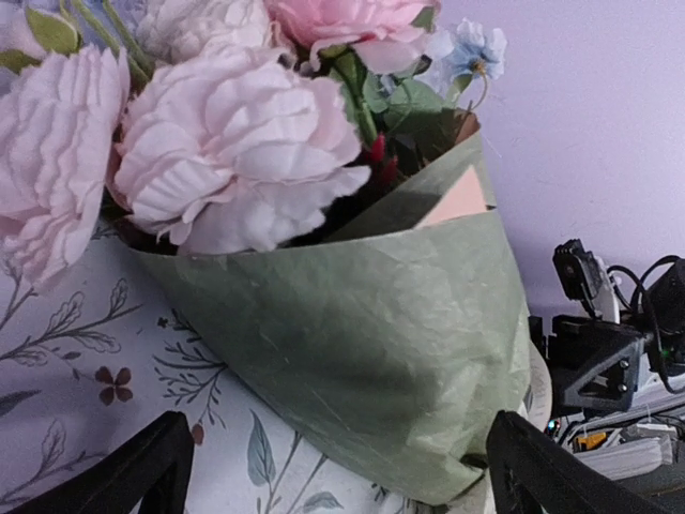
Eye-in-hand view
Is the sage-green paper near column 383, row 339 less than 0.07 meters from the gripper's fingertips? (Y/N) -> Y
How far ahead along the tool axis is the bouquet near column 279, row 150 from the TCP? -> 1.5 centimeters from the fingertips.
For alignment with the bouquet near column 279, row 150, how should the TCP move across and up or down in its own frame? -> Shift 1.3 centimeters to the left and 7.4 centimeters up.
